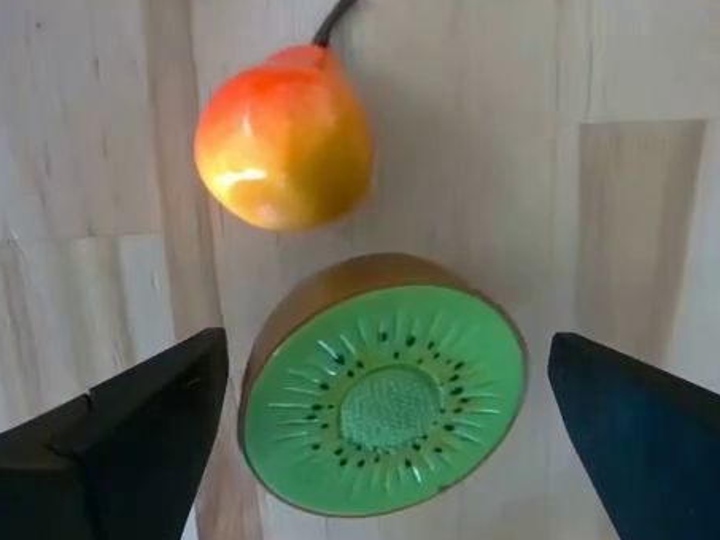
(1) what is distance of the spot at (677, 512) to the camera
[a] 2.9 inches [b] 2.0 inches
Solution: [a]
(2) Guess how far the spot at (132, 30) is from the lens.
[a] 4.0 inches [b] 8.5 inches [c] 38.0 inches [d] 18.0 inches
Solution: [a]
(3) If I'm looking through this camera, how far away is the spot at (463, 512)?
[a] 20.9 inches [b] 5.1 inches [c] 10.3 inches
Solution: [b]
